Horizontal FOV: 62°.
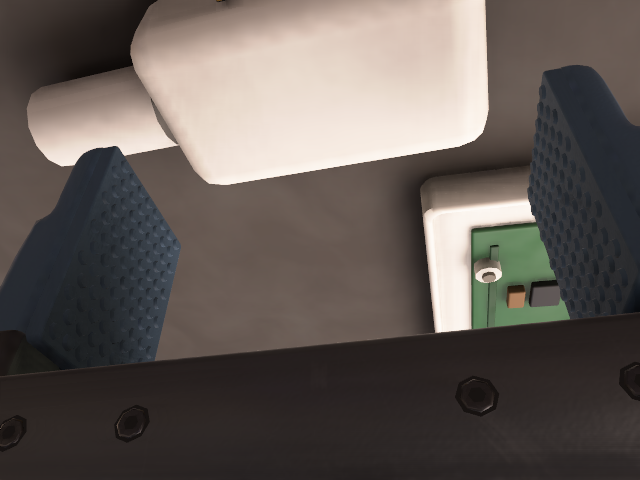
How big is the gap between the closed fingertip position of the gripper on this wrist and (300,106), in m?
0.033

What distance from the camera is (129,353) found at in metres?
0.117

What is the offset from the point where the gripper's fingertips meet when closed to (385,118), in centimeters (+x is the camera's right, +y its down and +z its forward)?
(1.6, -1.9, 2.5)

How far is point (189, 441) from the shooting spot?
65 mm

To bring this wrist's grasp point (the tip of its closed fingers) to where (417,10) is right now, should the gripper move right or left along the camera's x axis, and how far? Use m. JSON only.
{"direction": "right", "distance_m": 0.021}

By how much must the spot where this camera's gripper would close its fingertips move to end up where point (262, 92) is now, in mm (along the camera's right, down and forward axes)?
(-19, -25, 21)

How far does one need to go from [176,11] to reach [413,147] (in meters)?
0.079

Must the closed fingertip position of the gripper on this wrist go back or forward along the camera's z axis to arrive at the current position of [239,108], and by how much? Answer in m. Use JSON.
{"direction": "forward", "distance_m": 0.025}

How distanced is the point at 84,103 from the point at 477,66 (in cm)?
12.0

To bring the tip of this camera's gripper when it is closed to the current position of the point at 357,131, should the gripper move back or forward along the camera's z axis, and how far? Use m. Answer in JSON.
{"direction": "forward", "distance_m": 0.029}

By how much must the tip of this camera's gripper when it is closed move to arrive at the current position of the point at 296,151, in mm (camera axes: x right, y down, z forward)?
(-10, -11, 37)

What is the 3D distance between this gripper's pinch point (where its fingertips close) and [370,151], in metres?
0.039

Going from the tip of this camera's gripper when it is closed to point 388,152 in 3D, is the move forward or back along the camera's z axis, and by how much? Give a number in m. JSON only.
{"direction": "forward", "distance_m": 0.036}

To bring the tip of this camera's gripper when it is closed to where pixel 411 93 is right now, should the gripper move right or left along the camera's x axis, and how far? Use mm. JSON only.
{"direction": "right", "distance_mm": 23}

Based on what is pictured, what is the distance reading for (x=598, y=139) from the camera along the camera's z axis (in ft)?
0.303

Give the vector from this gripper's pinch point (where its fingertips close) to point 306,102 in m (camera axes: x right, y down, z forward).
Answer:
(-0.007, -0.023, 0.022)

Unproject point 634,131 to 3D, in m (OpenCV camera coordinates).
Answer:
(0.054, -0.019, 0.091)

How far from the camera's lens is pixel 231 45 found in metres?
0.141

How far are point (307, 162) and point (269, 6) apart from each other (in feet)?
0.163

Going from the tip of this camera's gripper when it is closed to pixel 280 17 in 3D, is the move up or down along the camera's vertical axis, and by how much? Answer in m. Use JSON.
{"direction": "up", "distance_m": 0.041}
